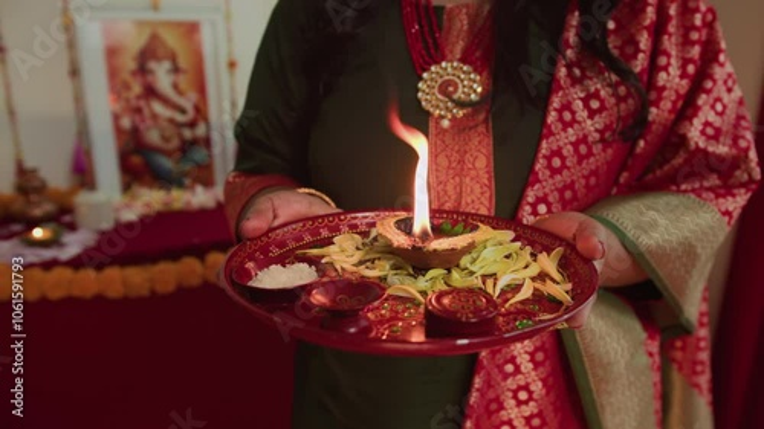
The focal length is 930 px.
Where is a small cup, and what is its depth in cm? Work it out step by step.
Location: (346, 303)
Edge pixels: (306, 299), (384, 296)
Size in pixels = √((384 − 306)² + (299 − 296)²) = 78 px
True size ≈ 6.1 cm
Distance from the camera = focal length × true size ÷ size in pixels = 930 × 6.1 ÷ 78 = 72.7 cm
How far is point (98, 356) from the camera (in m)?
1.595
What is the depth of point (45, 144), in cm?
194.7
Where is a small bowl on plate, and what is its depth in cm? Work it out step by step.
Location: (271, 289)
Edge pixels: (231, 278), (318, 280)
Size in pixels = √((318 − 231)² + (280 − 278)²) = 87 px
True size ≈ 6.9 cm
Distance from the camera = focal length × true size ÷ size in pixels = 930 × 6.9 ÷ 87 = 73.8 cm
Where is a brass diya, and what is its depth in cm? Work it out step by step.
Location: (428, 243)
Edge pixels: (378, 231), (474, 248)
Size in pixels = √((474 − 378)² + (248 − 231)²) = 97 px
True size ≈ 8.4 cm
Distance from the camera = focal length × true size ÷ size in pixels = 930 × 8.4 ÷ 97 = 80.5 cm
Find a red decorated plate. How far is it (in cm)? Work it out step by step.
Location: (391, 309)
Edge pixels: (223, 284), (590, 299)
Size in pixels = √((590 − 223)² + (299 − 284)²) = 367 px
True size ≈ 28.7 cm
Distance from the camera = focal length × true size ÷ size in pixels = 930 × 28.7 ÷ 367 = 72.7 cm
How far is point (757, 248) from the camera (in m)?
1.423
